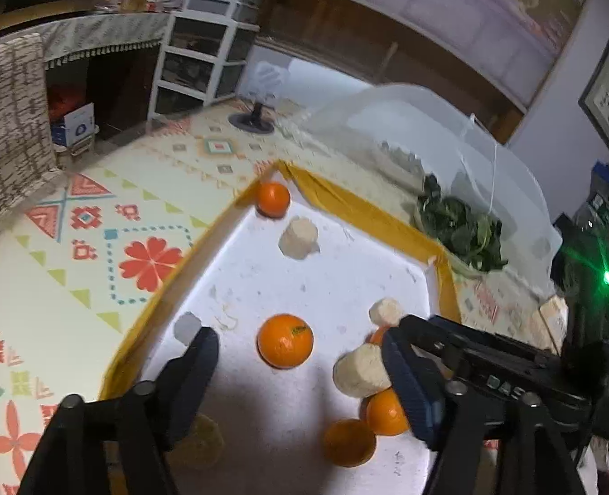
Tell me how far into the scene the spot at (130, 264) sits, measured from the camera.
[a] 117 millimetres [b] 291 millimetres [c] 185 millimetres
-> [c]
If I'm looking through this camera, how far away is the spot at (411, 65)?
[a] 1774 millimetres [b] 1175 millimetres
-> [b]
Under 400 millimetres from the camera, the spot at (302, 428)?
[a] No [b] Yes
-> [b]
Checking: how far is the spot at (337, 243) from my camera right now?
[a] 297 millimetres [b] 180 millimetres
-> [a]
Let me know the depth of the spot at (301, 118).
[a] 304 millimetres [b] 507 millimetres
-> [b]
Quick one: depth of the spot at (386, 80)?
[a] 353 millimetres [b] 828 millimetres [c] 1268 millimetres [d] 541 millimetres
-> [c]
What distance separates the spot at (337, 429) from the camera?
[a] 275 millimetres [b] 140 millimetres
-> [b]
